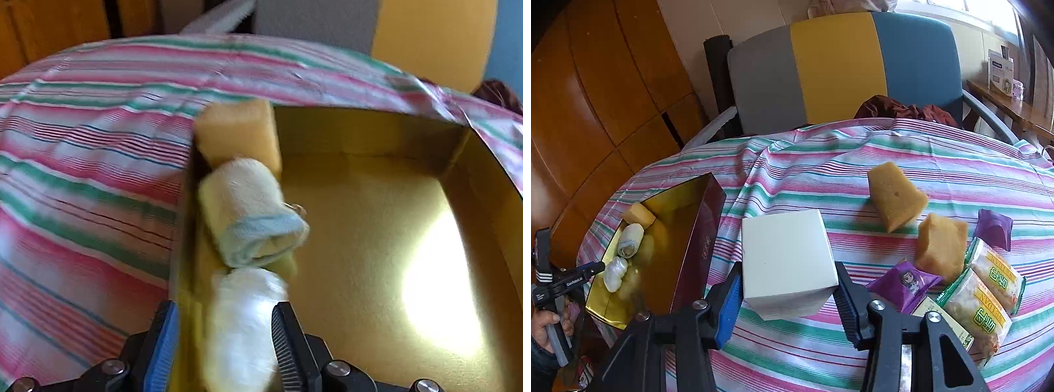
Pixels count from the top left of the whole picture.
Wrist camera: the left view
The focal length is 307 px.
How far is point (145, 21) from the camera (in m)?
0.997
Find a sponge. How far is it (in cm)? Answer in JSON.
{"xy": [238, 129], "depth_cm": 20.7}
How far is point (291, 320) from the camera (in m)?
0.104
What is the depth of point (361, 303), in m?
0.185
